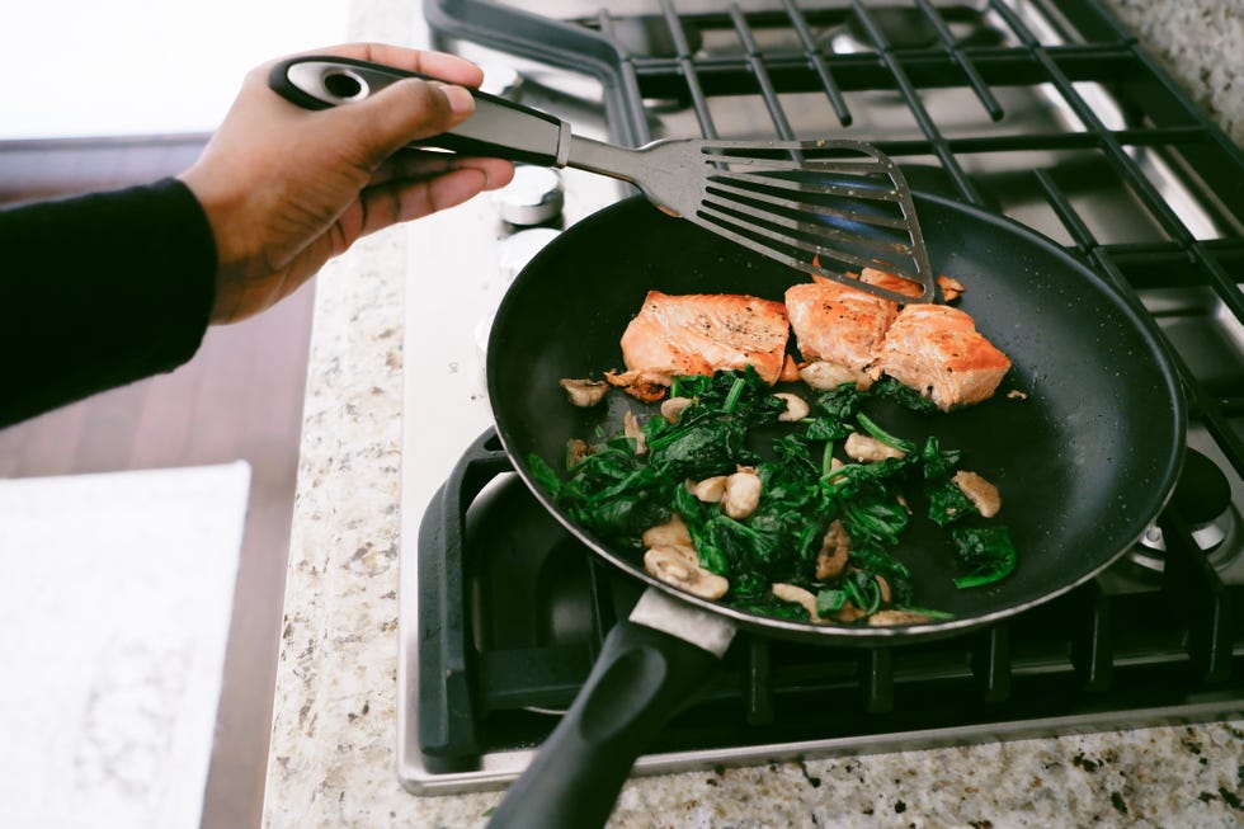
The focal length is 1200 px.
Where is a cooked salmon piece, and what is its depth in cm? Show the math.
Location: (701, 339)
Endpoints: (606, 375), (788, 324)
Span in pixels = √((788 − 606)² + (375 − 324)²) = 189 px
Real span ≈ 8.4 cm
Depth = focal length × real span / span in pixels = 1200 × 8.4 / 189 = 53.3 cm
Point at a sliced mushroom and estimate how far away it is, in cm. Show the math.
Location: (684, 573)
Endpoints: (644, 554), (725, 593)
Span in pixels = √((725 − 644)² + (593 − 554)²) = 90 px
Real span ≈ 3.2 cm
Depth = focal length × real span / span in pixels = 1200 × 3.2 / 90 = 42.7 cm
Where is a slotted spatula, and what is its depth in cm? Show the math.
Location: (691, 178)
Endpoints: (274, 71), (919, 239)
Span in pixels = √((919 − 274)² + (239 − 71)²) = 667 px
Real span ≈ 29.0 cm
Depth = focal length × real span / span in pixels = 1200 × 29.0 / 667 = 52.2 cm
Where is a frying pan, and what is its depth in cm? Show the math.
Location: (1021, 438)
Endpoints: (564, 524), (1168, 362)
Span in pixels = √((1168 − 564)² + (524 − 362)²) = 625 px
Real span ≈ 26.0 cm
Depth = focal length × real span / span in pixels = 1200 × 26.0 / 625 = 49.9 cm
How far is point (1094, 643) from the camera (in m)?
0.403
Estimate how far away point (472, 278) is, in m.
0.558
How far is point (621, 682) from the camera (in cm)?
36.4
